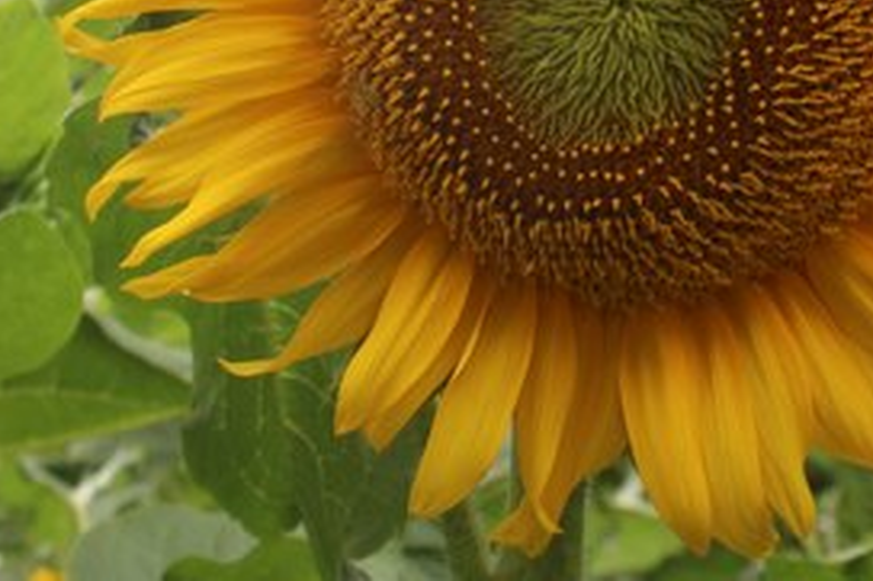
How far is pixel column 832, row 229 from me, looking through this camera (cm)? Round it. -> 59 centimetres
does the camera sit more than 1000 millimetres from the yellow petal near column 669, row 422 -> No
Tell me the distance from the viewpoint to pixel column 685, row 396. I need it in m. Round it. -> 0.59 metres
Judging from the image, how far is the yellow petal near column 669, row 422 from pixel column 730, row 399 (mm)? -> 13 millimetres
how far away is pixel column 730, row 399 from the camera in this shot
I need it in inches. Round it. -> 23 inches
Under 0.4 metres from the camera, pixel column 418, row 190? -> No
